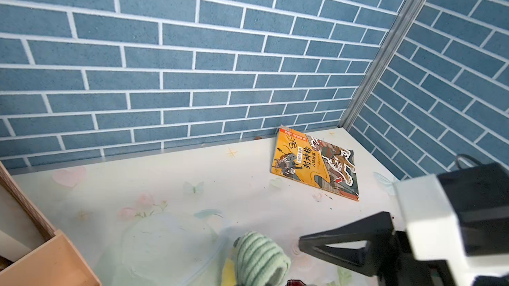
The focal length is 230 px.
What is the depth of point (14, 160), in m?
0.394
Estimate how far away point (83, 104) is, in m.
0.396
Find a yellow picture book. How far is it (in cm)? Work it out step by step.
Position in the image: (309, 161)
Endpoints: (275, 149), (355, 175)
Size in the image = √((355 - 275)² + (175 - 149)²) = 84 px
Real size ≈ 22.8 cm
Distance from the camera = focal length · real size / size in the image = 230 · 22.8 / 84 = 62.4 cm
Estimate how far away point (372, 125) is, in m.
0.768
